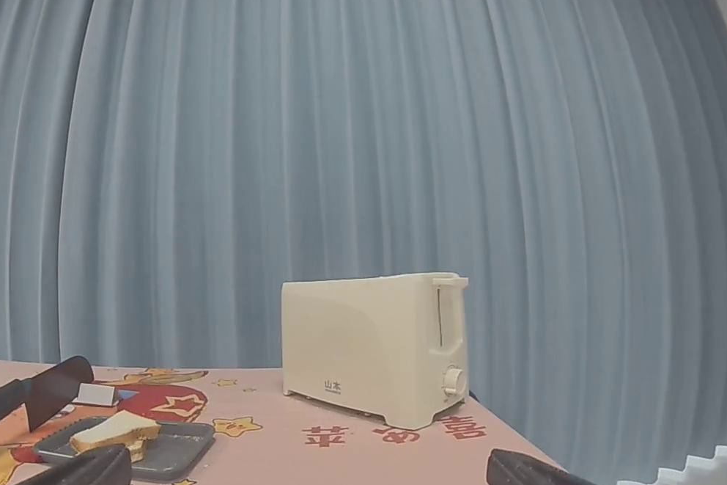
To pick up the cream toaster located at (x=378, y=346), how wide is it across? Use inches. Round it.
6 in

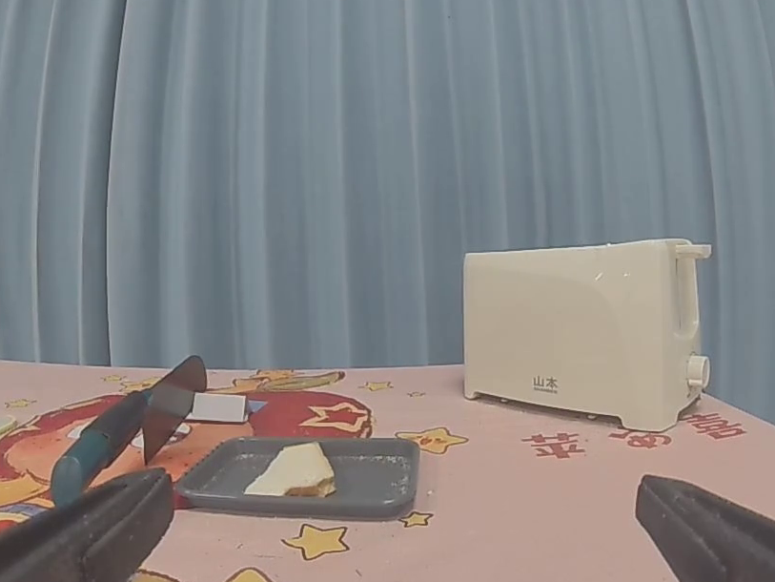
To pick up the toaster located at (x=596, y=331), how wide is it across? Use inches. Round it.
6 in

